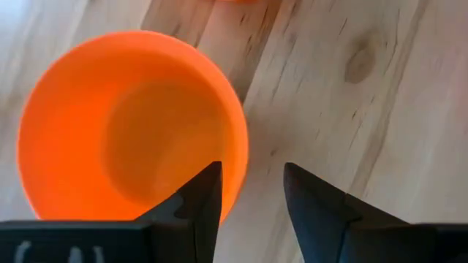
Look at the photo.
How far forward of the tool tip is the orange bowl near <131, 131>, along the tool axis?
~5.6 centimetres
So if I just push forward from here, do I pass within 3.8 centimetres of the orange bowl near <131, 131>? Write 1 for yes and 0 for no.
0
